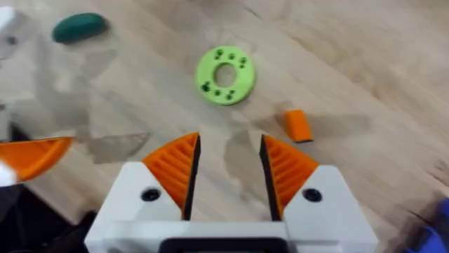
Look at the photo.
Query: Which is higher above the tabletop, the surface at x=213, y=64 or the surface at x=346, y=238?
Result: the surface at x=346, y=238
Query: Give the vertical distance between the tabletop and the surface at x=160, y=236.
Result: 33.9 cm
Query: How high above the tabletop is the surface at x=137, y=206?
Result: 32.9 cm
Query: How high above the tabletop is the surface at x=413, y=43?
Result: 0.0 cm
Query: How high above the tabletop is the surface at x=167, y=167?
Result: 30.6 cm
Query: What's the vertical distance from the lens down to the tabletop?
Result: 41.1 cm
